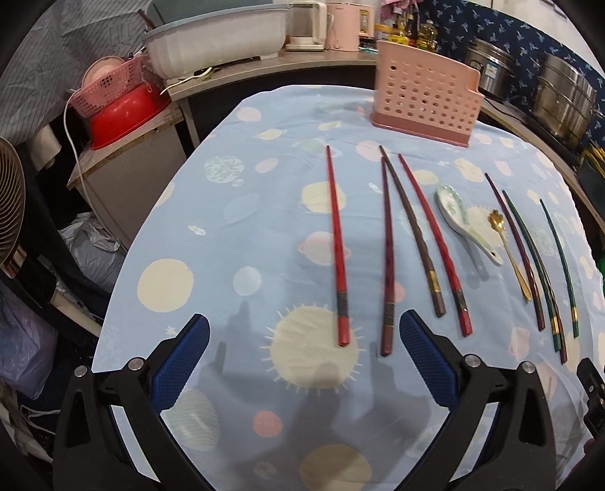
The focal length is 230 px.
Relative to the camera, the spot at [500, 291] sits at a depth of 16.3 cm.
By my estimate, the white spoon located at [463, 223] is 20.7 cm from the camera.
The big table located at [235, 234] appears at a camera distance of 21.1 cm.
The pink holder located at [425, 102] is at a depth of 27.6 cm.
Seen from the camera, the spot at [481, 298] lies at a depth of 16.2 cm.
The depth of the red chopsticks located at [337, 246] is 20.0 cm.
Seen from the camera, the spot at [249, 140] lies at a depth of 30.9 cm.
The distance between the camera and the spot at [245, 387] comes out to 13.3 cm.
